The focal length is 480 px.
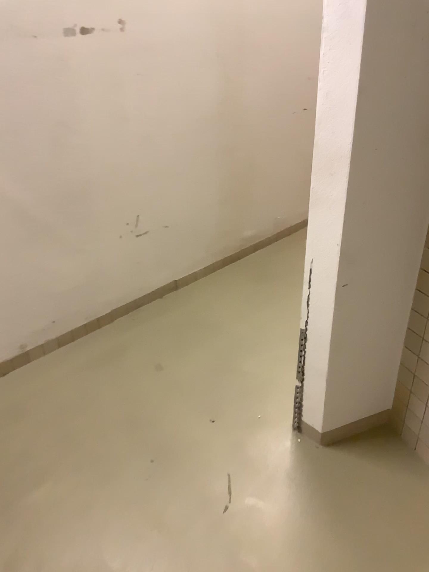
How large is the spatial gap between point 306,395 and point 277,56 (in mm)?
1951

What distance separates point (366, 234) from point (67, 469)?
1.29 m

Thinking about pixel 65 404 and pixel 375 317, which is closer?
pixel 375 317

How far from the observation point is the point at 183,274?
2.79 m

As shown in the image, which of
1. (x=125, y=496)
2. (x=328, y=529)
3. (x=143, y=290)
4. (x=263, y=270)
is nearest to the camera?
(x=328, y=529)

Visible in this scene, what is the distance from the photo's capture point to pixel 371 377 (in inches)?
66.3

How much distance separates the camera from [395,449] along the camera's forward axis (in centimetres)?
171

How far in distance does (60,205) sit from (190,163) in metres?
0.77

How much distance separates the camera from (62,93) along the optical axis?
1.90 metres

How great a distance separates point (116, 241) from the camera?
236cm

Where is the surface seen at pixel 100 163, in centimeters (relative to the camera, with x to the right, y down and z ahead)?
(-51, -52, 214)

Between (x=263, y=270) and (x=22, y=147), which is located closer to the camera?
(x=22, y=147)

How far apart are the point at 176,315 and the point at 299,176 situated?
1.42m

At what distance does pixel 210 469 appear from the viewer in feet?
5.48

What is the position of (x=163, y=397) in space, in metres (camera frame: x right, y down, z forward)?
(-0.21, 0.49, 1.99)

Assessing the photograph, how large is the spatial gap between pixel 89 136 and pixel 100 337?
0.96 meters

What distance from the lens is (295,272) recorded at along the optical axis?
2.89 metres

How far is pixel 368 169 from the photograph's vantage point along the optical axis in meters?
1.26

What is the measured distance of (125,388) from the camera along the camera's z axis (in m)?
2.05

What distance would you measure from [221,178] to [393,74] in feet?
5.37

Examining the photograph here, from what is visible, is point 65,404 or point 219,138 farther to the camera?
point 219,138

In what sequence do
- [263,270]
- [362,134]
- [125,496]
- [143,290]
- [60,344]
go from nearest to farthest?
[362,134]
[125,496]
[60,344]
[143,290]
[263,270]

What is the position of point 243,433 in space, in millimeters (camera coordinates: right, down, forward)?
(113, 579, 1803)
